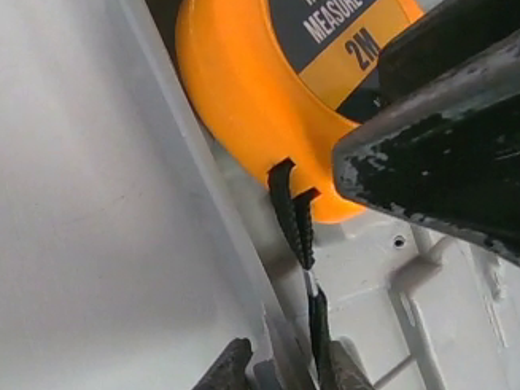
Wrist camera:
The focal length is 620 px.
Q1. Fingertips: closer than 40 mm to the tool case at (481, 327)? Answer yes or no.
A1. No

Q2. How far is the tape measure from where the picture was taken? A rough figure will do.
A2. 116 mm

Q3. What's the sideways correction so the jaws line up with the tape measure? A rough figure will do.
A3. 4 mm left

